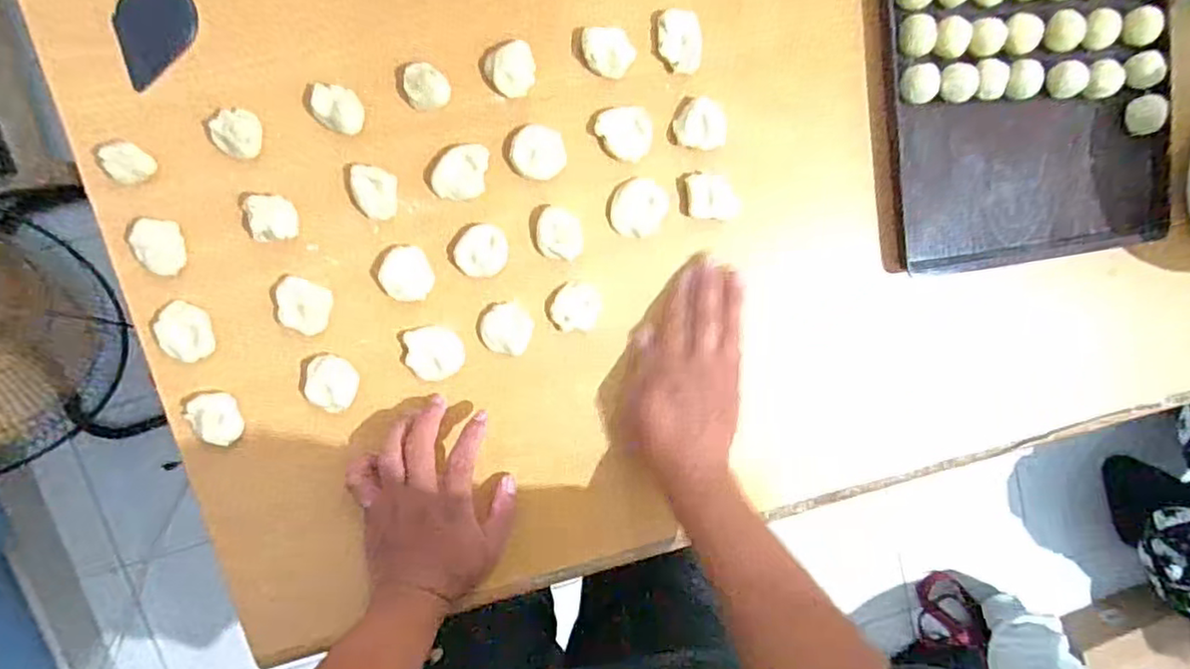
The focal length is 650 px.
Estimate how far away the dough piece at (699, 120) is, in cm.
50.6
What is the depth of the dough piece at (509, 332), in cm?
51.9
